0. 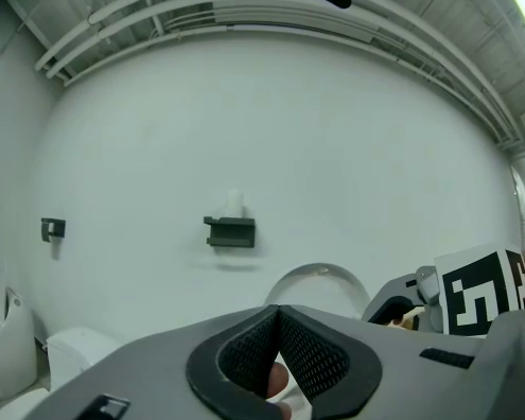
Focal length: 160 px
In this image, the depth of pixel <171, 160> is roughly 25.6 in.
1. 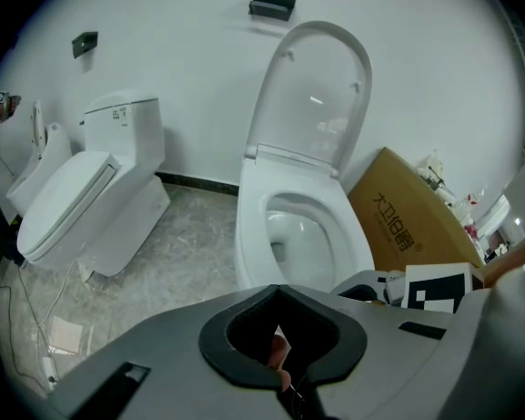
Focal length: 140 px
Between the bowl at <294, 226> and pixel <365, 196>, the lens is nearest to the bowl at <294, 226>.
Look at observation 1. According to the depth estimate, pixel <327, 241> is 17.2 in from the camera.
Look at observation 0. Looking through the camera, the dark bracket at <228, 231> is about 22.7 in away.
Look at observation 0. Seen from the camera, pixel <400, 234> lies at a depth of 23.2 in.
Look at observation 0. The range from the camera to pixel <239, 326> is 2.8 in.
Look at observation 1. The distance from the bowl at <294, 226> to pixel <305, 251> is 4.2 in.
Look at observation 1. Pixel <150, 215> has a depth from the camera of 24.9 in.
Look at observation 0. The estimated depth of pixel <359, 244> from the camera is 22.7 in.
